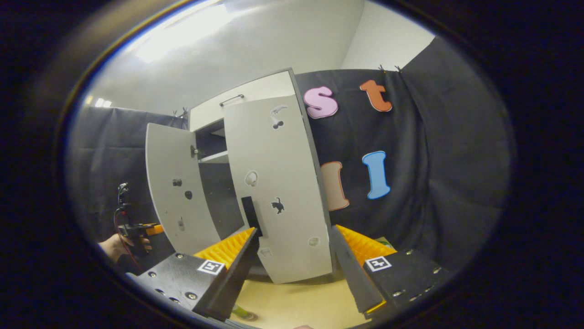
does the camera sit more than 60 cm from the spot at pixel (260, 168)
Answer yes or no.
No
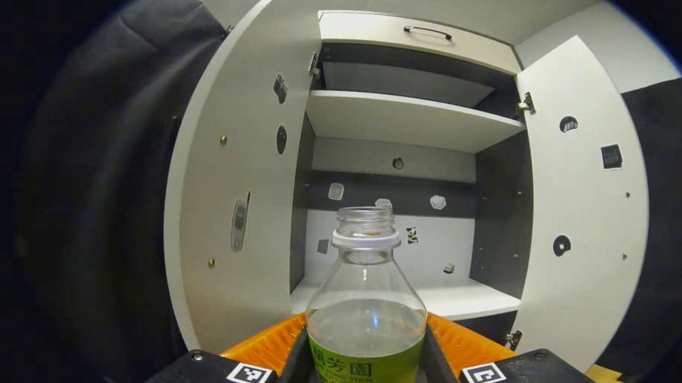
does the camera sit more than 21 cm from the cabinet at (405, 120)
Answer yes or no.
Yes
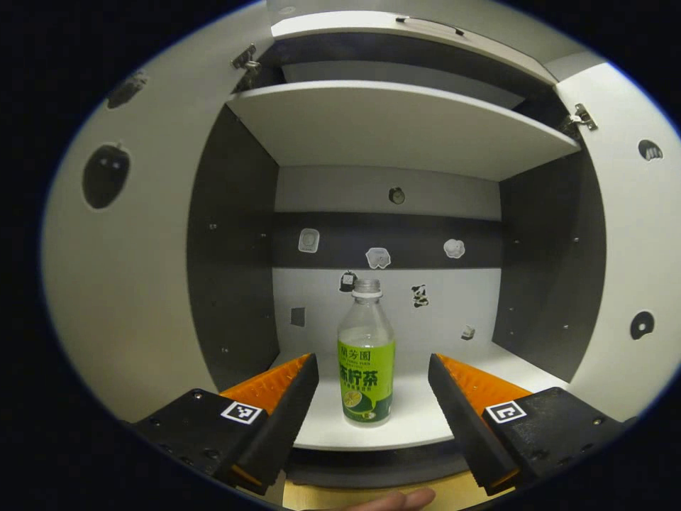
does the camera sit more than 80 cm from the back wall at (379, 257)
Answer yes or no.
No
